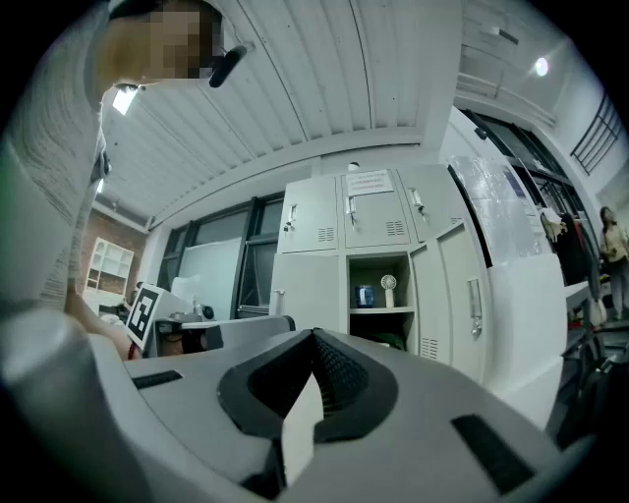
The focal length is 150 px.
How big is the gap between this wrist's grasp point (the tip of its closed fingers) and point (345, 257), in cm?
50.1

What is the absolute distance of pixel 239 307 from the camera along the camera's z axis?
1599mm

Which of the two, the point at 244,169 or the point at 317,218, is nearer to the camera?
the point at 317,218

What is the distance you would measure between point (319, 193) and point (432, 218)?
0.55m

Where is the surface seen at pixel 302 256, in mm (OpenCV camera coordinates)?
(-52, 6, 592)

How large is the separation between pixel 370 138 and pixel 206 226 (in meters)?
3.06

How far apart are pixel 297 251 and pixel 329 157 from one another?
1.44 meters

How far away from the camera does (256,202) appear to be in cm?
211.5

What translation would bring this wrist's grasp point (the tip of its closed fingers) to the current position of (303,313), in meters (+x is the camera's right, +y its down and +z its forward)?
(-0.036, 0.160, 0.413)

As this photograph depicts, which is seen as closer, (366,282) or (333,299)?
(333,299)

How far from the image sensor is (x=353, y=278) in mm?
931

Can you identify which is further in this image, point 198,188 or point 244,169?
point 198,188

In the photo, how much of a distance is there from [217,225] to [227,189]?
74.9cm

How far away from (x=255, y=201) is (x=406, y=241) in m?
2.16

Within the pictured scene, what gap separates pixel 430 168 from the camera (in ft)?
1.96

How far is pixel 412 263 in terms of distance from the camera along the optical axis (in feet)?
1.63

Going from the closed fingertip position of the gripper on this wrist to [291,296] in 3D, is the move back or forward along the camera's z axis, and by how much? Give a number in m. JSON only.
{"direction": "forward", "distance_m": 0.432}

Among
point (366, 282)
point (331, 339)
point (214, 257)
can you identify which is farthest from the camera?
point (214, 257)

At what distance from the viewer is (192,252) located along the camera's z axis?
229.4cm

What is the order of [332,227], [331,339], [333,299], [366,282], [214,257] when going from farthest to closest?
[214,257] → [366,282] → [332,227] → [333,299] → [331,339]

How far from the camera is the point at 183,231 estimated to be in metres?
2.73

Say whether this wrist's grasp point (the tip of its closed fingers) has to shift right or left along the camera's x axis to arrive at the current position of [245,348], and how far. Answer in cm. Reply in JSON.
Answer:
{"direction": "left", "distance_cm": 3.4}

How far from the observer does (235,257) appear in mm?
1901

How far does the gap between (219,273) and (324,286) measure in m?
1.94

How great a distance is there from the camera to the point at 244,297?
1664 millimetres

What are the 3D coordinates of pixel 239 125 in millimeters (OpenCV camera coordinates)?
(-861, -1484, 1258)

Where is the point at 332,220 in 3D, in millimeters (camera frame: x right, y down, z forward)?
(80, -159, 663)
